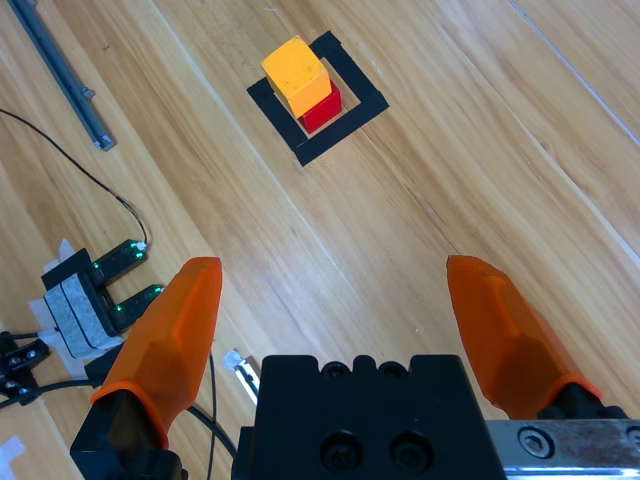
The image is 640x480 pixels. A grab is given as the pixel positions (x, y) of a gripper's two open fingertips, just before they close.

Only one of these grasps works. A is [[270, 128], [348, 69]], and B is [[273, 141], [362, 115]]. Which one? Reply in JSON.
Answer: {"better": "A", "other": "misses"}

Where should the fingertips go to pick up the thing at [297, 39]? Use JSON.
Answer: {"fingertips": [[271, 107], [328, 66]]}

